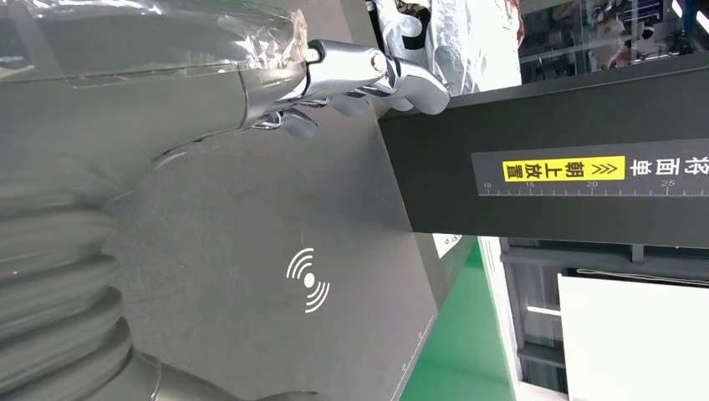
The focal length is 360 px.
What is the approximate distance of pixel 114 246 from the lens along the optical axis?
16.6 centimetres
